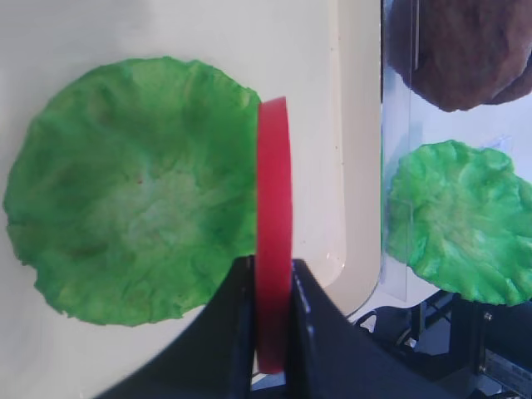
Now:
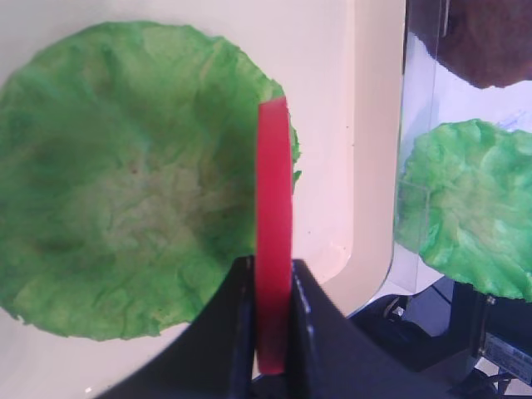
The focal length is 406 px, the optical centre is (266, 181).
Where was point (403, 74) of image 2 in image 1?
[382, 102]
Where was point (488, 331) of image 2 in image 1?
[487, 347]
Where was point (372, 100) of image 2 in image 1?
[357, 123]
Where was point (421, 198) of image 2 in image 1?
[406, 211]
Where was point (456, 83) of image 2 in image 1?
[437, 110]
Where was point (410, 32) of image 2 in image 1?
[388, 67]
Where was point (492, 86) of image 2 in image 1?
[458, 109]
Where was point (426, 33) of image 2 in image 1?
[401, 67]
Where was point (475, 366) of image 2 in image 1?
[477, 385]
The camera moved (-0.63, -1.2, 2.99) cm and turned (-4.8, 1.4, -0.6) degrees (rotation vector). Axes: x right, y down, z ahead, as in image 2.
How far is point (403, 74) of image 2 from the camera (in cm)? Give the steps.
Same point in image 1: (382, 102)
Lens distortion: small
Corrected for the turn = (382, 102) rotated by (4.8, -1.4, 0.6) degrees = (375, 68)
Parallax in x = 375 - 403 = -28 px
Pixels from centre = 375 - 266 = 109 px
Depth = (focal length * move right - pixels from centre * move ahead) / parallax = (406 * (-0.63) - 109 * 2.99) / (-28) = (-255.78 - 325.91) / (-28) = -581.69 / (-28) = 20.8 cm
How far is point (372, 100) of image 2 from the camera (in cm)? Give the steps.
Same point in image 1: (357, 123)
Lens distortion: small
Corrected for the turn = (357, 123) rotated by (4.8, -1.4, 0.6) degrees = (349, 89)
Parallax in x = 349 - 372 = -23 px
Pixels from centre = 349 - 266 = 83 px
Depth = (focal length * move right - pixels from centre * move ahead) / parallax = (406 * (-0.63) - 83 * 2.99) / (-23) = (-255.78 - 248.17) / (-23) = -503.95 / (-23) = 21.9 cm
